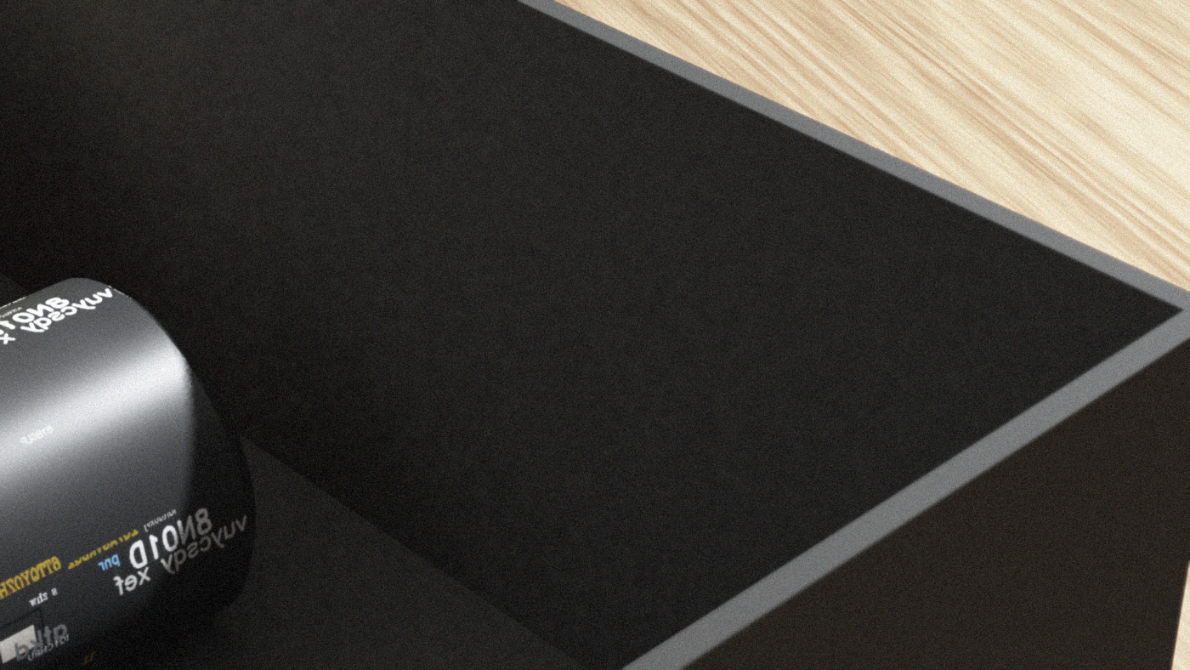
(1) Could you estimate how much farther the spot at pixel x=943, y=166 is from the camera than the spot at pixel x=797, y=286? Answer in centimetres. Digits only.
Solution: 31.9
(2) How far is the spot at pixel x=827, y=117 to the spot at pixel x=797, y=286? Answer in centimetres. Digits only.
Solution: 35.3
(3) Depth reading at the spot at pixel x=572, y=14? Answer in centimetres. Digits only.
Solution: 52.8
